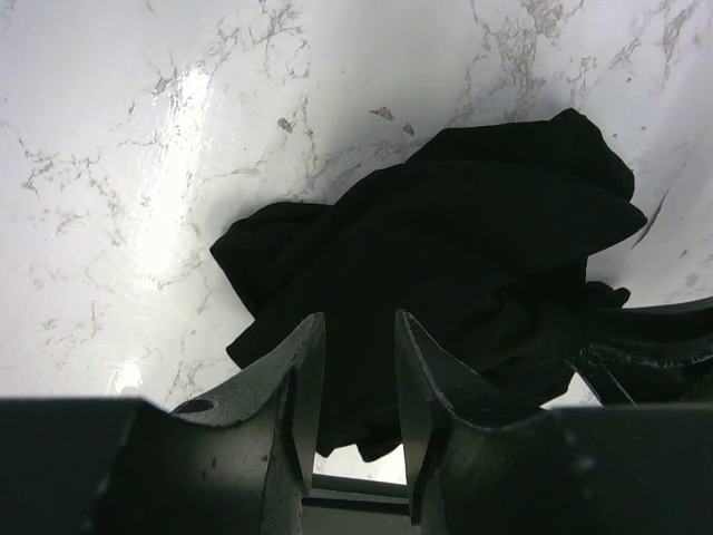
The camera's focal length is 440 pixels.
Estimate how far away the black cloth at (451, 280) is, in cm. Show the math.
Real span ≈ 27.2 cm
Edge pixels: (230, 354), (643, 217)
Apparent span = √((643 - 230)² + (354 - 217)²) = 435 px
Depth = focal length · real span / apparent span = 440 · 27.2 / 435 = 27.5 cm
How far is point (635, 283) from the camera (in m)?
0.376
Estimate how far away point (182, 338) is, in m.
0.316
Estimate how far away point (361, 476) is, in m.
0.410
